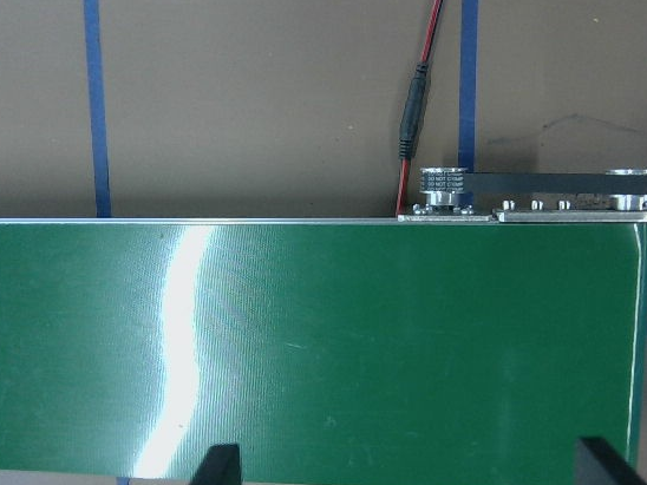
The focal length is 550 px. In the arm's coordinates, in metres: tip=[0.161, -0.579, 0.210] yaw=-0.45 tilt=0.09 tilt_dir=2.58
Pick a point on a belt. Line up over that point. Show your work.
Belt: at (313, 358)
Spot straight below the gripper: (409, 338)
Error right in the image: about -0.052 m
Error up in the image: about -0.012 m
Image right, in the arm's axes = (cos(yaw), sin(yaw)) = (cos(-0.45), sin(-0.45)) = (0.900, -0.435)
Image up, in the arm's axes = (-sin(yaw), cos(yaw)) = (0.435, 0.900)
Move = error right * image right + error up * image up = -0.052 * (0.900, -0.435) + (-0.012) * (0.435, 0.900) = (-0.052, 0.012) m
Goal = tip + move = (0.161, -0.579) + (-0.052, 0.012) = (0.109, -0.567) m
Length of the move = sqrt((-0.052)^2 + 0.012^2) = 0.053 m
Already lined up (within 0.02 m)? 0.053 >= 0.02, so no
